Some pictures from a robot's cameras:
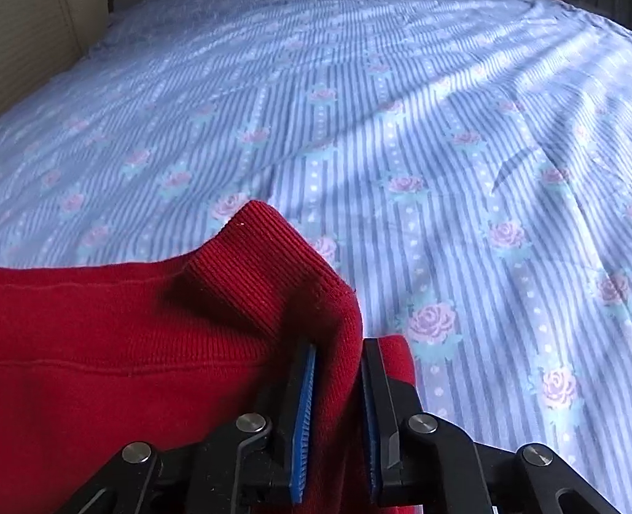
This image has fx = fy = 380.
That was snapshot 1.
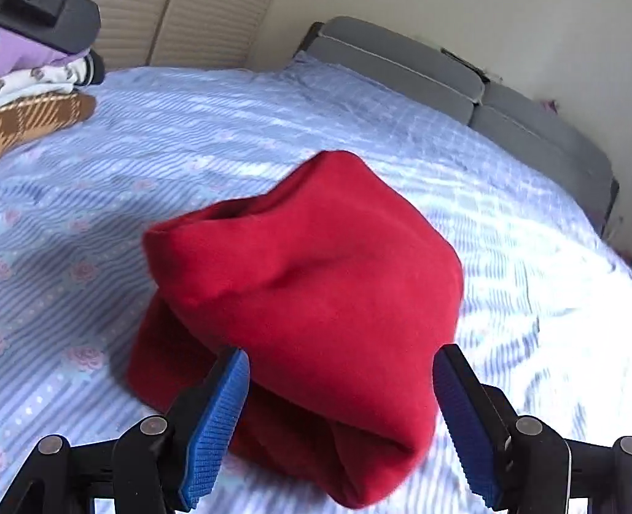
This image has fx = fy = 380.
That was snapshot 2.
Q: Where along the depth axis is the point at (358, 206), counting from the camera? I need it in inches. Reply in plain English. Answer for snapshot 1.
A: From where the picture was taken, the point at (358, 206) is about 8.0 in away.
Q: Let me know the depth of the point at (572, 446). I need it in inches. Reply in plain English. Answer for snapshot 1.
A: The camera depth at the point at (572, 446) is 4.3 in.
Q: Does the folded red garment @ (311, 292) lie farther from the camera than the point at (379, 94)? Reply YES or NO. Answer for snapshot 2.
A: NO.
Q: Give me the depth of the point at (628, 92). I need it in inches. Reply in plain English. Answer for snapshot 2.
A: In camera coordinates, the point at (628, 92) has a depth of 59.7 in.
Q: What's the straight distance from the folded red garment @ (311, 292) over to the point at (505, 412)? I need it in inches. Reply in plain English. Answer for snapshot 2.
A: Going straight from the folded red garment @ (311, 292) to the point at (505, 412) covers 4.3 in.
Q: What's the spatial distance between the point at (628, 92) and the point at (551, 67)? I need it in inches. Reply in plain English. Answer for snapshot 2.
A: A string stretched from the point at (628, 92) to the point at (551, 67) would measure 21.6 in.
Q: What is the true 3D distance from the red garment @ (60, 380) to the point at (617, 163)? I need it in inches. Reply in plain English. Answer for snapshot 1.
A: The distance from the red garment @ (60, 380) to the point at (617, 163) is 13.9 in.
